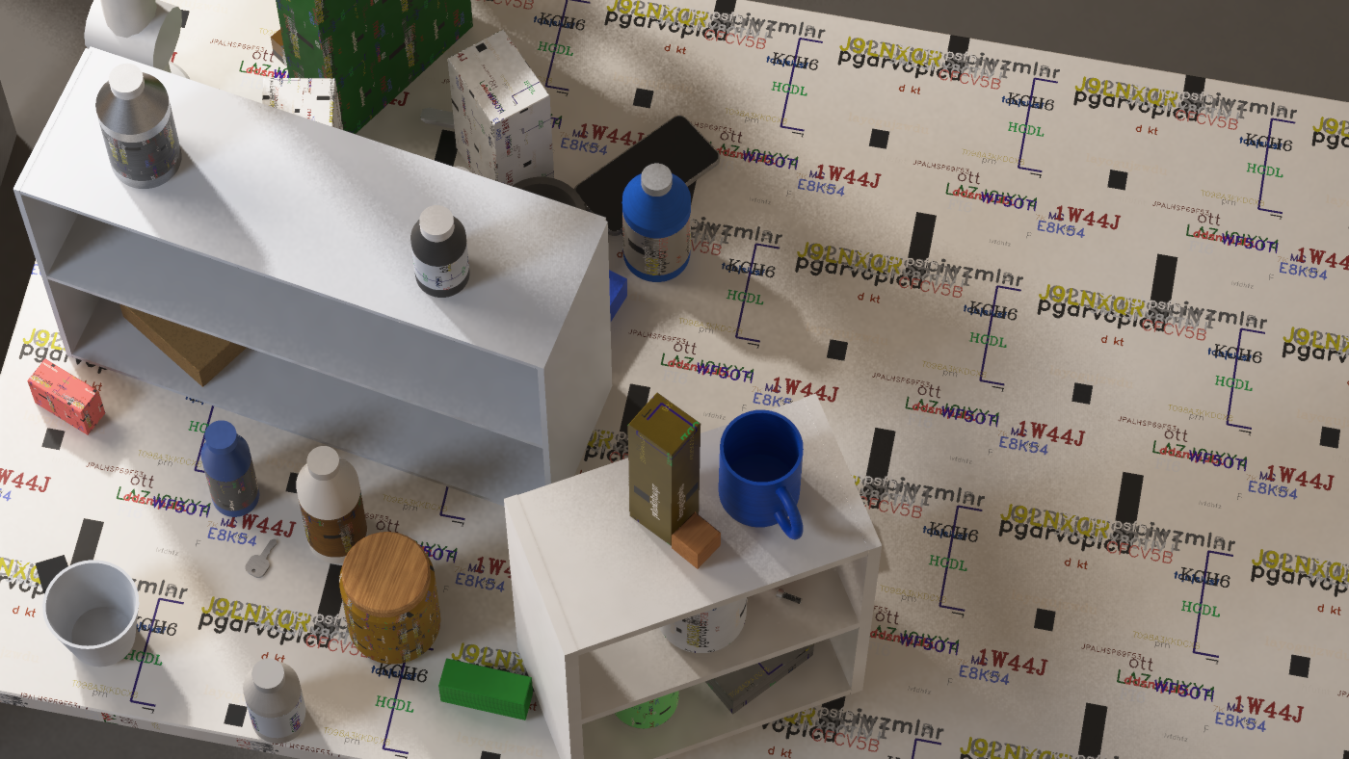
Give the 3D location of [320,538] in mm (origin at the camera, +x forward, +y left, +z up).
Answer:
(3571, 338, -152)

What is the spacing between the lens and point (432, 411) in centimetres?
368.4

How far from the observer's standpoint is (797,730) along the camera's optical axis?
3.545m

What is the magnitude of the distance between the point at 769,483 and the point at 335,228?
0.496 m

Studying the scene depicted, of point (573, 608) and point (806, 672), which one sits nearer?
point (573, 608)

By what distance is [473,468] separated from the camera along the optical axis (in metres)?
3.657

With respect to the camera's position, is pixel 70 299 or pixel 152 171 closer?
pixel 152 171

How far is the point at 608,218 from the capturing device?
3.777 m

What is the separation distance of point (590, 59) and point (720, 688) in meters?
0.726

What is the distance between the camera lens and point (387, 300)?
11.024 feet

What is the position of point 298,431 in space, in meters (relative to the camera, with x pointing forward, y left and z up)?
(3.674, 0.370, -0.052)

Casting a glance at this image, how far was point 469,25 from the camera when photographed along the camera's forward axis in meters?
3.877

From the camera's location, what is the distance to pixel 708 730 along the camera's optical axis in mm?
3532

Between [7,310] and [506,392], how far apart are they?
111.0 centimetres

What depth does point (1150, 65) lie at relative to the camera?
4568 mm

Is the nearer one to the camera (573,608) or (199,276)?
(573,608)

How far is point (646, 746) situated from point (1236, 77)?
1447 millimetres

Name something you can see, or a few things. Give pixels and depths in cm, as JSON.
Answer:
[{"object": "block", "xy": [696, 540], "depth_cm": 322.1}, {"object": "bottle", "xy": [656, 224], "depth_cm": 365.3}]
